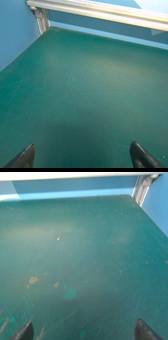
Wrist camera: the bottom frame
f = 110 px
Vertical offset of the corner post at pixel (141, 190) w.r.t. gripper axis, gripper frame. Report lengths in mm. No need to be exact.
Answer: up by 122
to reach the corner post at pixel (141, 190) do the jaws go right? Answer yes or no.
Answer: Yes
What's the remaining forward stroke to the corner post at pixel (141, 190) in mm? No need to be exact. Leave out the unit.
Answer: 375
